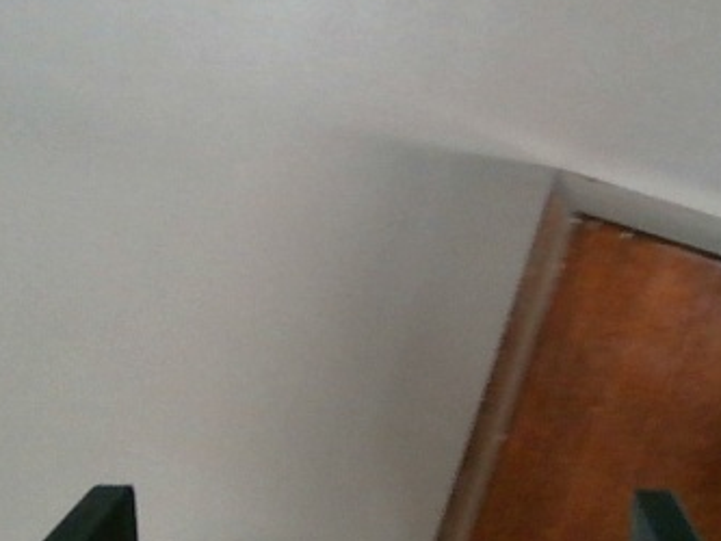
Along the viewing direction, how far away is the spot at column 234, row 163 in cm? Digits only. 61.9
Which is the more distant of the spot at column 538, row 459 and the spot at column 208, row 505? spot at column 208, row 505
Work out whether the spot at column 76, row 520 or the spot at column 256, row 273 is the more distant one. spot at column 256, row 273
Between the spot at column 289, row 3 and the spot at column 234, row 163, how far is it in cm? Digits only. 12.1
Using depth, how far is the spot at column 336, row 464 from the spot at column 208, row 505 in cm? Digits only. 11.0
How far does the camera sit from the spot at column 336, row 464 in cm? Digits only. 65.3
